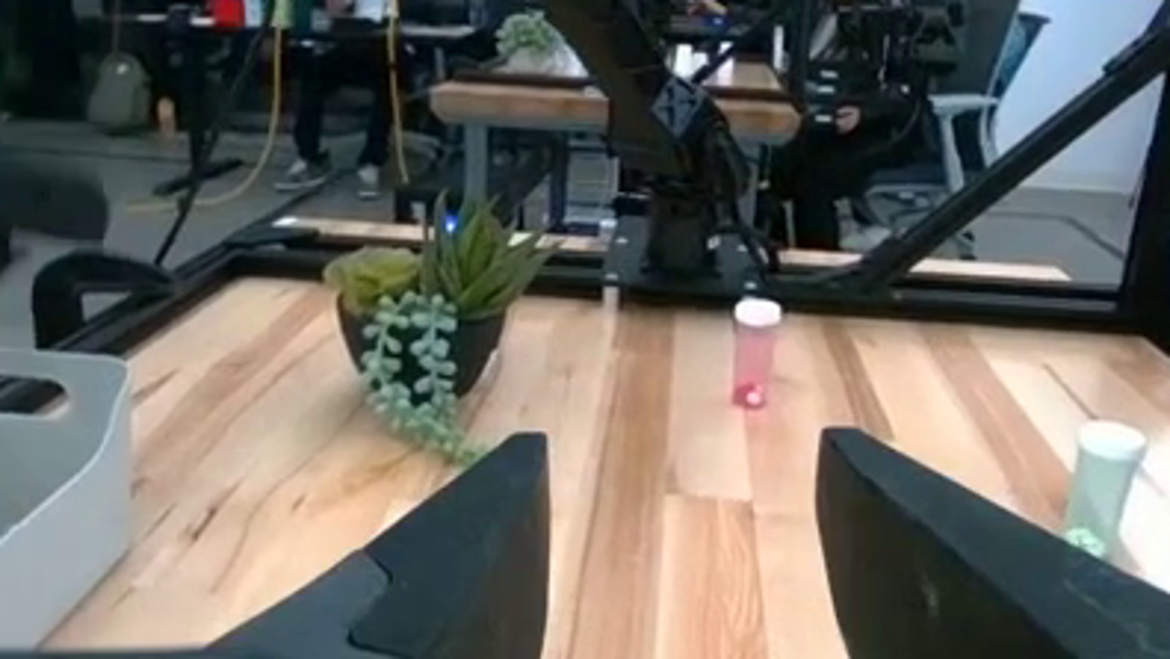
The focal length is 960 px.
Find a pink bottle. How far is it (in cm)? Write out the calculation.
Position in the image: (760, 314)
Edge pixels: (757, 299), (757, 406)
Apparent size = 406 - 299 = 107 px
Physical size ≈ 6.6 cm
Depth = focal length × physical size / apparent size = 960 × 6.6 / 107 = 59.2 cm
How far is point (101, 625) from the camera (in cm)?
36.8
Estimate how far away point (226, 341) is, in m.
0.654
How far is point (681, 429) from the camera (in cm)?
55.5
